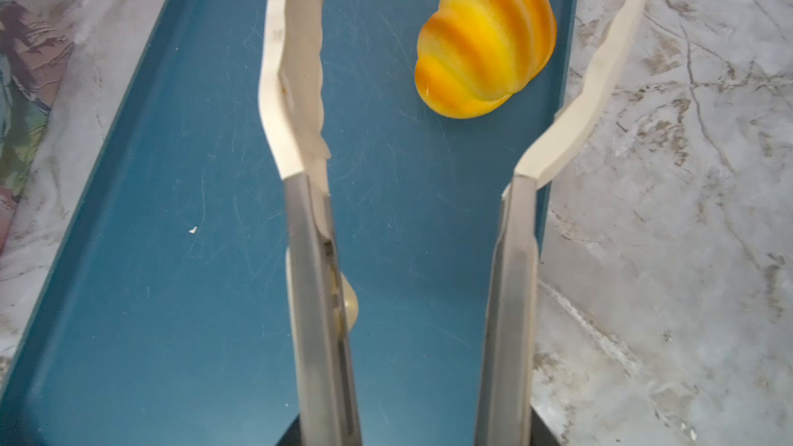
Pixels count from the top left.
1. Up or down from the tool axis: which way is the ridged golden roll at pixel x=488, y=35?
Up
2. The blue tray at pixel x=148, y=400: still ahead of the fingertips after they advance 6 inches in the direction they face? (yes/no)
No
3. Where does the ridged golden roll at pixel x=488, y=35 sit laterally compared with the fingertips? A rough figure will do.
4 centimeters right
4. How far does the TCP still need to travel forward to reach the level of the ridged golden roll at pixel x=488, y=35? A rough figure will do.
13 centimeters
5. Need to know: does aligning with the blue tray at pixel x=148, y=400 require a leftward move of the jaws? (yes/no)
Yes
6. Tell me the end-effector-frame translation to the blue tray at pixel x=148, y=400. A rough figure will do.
15 centimeters left, 8 centimeters down, 6 centimeters forward
